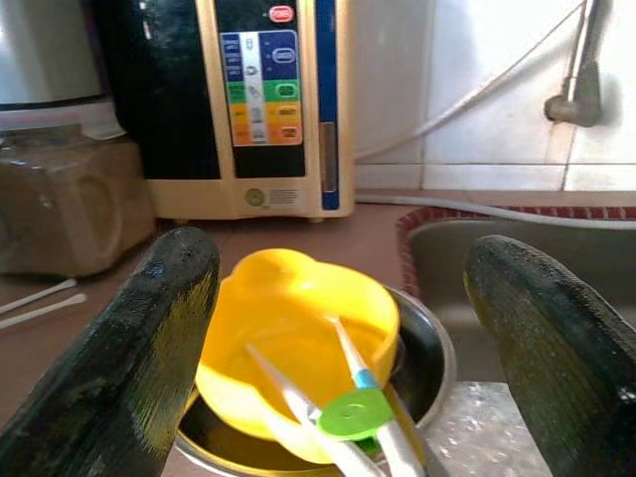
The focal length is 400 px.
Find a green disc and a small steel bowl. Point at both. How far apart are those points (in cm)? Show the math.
Green disc: pixel (352, 417), depth ≈ 13.6 cm
Small steel bowl: pixel (422, 378), depth ≈ 20.8 cm
Difference in the image plane ≈ 4.4 cm
Depth difference = 20.8 − 13.6 = 7.2 cm
Straight-line distance = √(difference in the image plane² + depth difference²) = √(4.4² + 7.2²) = 8.4 cm
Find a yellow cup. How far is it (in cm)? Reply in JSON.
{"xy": [279, 293], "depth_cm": 26.2}
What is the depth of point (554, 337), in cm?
6.8
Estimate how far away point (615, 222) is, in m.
0.462
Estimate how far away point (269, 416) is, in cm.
15.7
